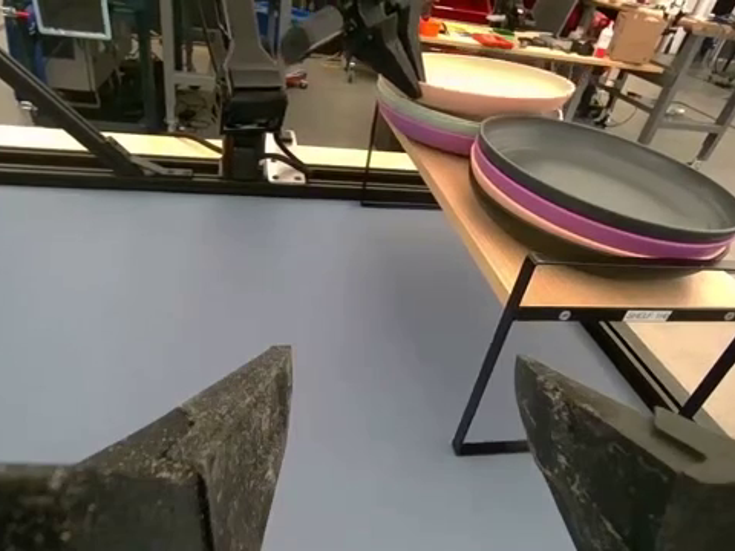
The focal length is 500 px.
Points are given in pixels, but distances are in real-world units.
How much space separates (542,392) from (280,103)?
57.1cm

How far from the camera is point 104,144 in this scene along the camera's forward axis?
57.3 cm

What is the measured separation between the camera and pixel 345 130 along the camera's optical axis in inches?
118.29

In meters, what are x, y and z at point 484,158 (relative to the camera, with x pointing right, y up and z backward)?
(0.082, 0.083, -0.355)

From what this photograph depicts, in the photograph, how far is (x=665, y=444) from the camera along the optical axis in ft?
0.21

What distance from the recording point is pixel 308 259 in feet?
1.81

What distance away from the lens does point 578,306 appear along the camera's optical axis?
1.016 ft

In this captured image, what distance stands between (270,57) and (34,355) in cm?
40.9

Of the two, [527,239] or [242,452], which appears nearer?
[242,452]

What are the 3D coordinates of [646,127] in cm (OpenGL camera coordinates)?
(181.7, 96.4, -328.9)

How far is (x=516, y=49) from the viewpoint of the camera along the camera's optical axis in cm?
284.5

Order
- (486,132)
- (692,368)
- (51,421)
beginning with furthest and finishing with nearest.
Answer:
(692,368) → (486,132) → (51,421)

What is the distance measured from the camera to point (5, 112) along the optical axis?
2.56 meters

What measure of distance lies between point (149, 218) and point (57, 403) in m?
0.27

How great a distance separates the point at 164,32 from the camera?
2.42 metres

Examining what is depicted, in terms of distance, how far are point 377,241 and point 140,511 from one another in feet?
1.88

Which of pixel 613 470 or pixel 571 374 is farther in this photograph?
pixel 571 374

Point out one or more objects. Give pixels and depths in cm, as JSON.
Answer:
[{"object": "shelf", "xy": [576, 283], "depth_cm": 32.7}]
